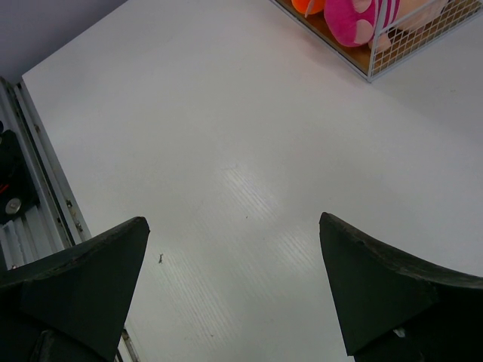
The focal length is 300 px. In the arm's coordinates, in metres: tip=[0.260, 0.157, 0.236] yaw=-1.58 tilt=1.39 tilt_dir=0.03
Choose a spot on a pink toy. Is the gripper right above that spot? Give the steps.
Pink toy: pixel (351, 19)
Spot straight below the gripper: (282, 291)
Error right in the picture: about 0.120 m
Error up in the picture: about 0.297 m
Picture right, in the arm's axes = (cos(yaw), sin(yaw)) = (cos(-1.58), sin(-1.58)) = (-0.009, -1.000)
Picture up, in the arm's axes = (-sin(yaw), cos(yaw)) = (1.000, -0.009)
Move = error right * picture right + error up * picture up = 0.120 * (-0.009, -1.000) + 0.297 * (1.000, -0.009) = (0.296, -0.123) m
Goal = tip + move = (0.260, 0.157) + (0.296, -0.123) = (0.556, 0.034) m
Length of the move = sqrt(0.296^2 + (-0.123)^2) = 0.321 m
Lined up (within 0.02 m)? 0.321 >= 0.02, so no
